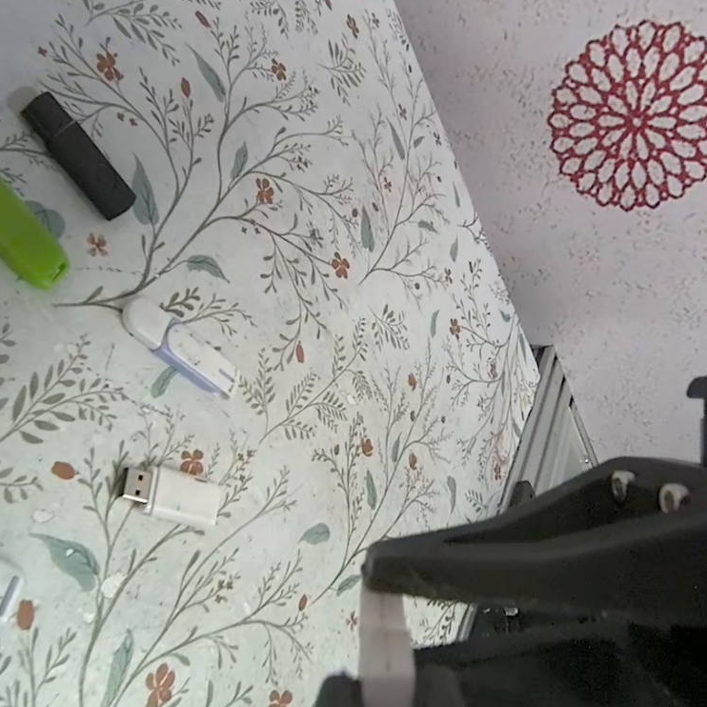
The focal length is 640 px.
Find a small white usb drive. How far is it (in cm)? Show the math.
Location: (177, 497)
Opposite edges: (123, 477), (218, 512)
Apparent size = sqrt((218 - 123)^2 + (512 - 477)^2) = 101 px
True size ≈ 4.6 cm
Depth = focal length * true size / apparent size = 640 * 4.6 / 101 = 29.1 cm
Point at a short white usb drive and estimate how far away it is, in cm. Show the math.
Location: (152, 322)
Opposite edges: (125, 306), (233, 387)
Apparent size = sqrt((233 - 125)^2 + (387 - 306)^2) = 135 px
True size ≈ 6.1 cm
Depth = focal length * true size / apparent size = 640 * 6.1 / 135 = 28.9 cm
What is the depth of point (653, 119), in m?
0.64
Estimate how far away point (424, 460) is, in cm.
46.2
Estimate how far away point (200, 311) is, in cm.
31.1
